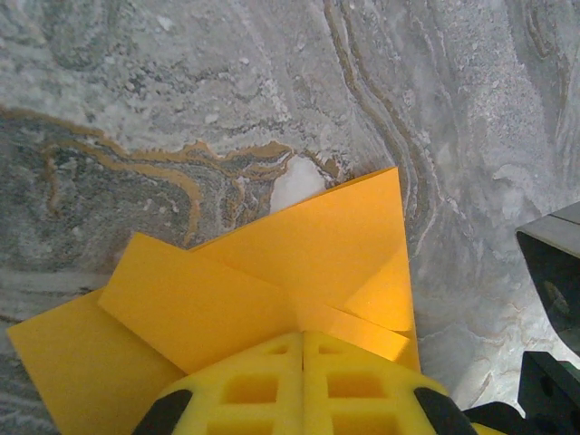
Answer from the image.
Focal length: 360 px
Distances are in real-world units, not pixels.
Point (207, 303) lies at a distance from point (371, 289) of about fifty-four millimetres.
Checking point (428, 311) against point (177, 53), the one with less depth is point (177, 53).
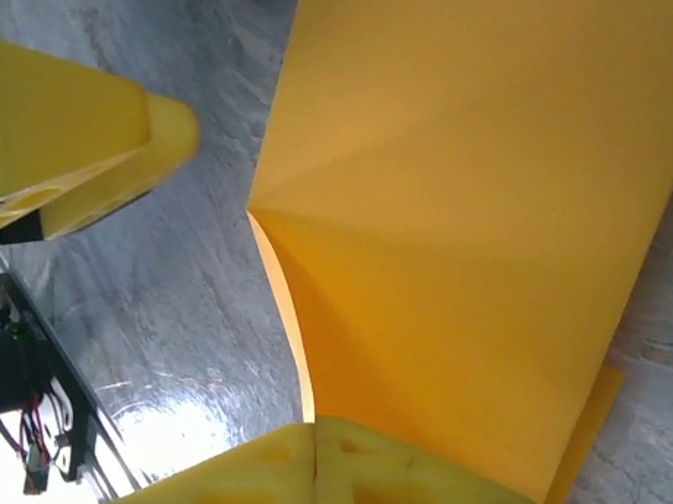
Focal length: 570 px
Point (343, 360) lies at a distance from point (351, 233) of about thirty-three millimetres.
Checking point (106, 142) against point (217, 393), the one with less depth is point (106, 142).
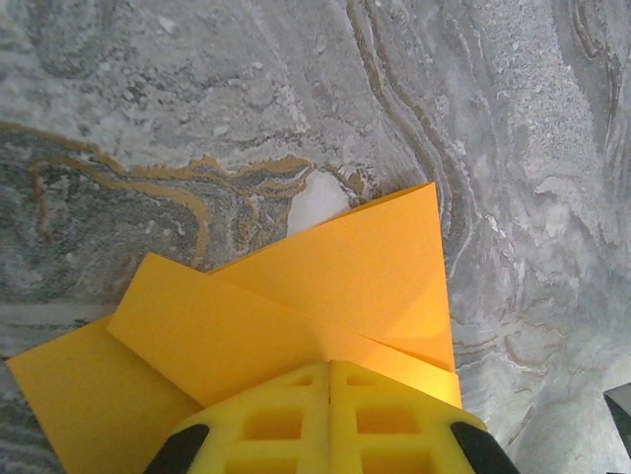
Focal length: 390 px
Point (271, 112) lies at a distance from point (522, 278) of about one hundred twenty-seven millimetres.
Checking point (349, 252) against point (23, 348), the one with less depth is point (23, 348).
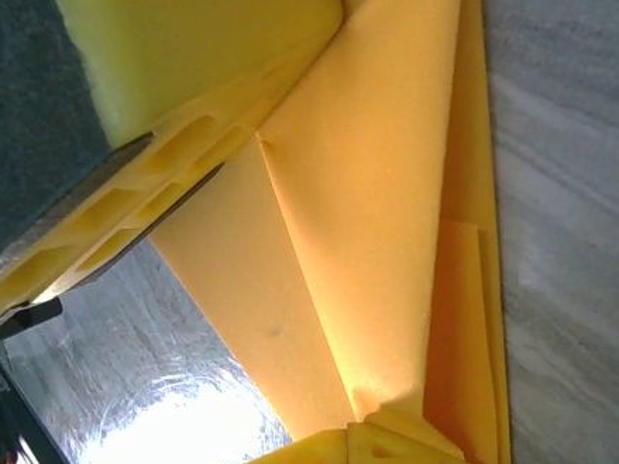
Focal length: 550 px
Point (62, 270) lies at a distance from point (557, 408) of about sixty-seven millimetres.
Checking point (374, 350) against point (74, 411), the one with less depth is point (374, 350).
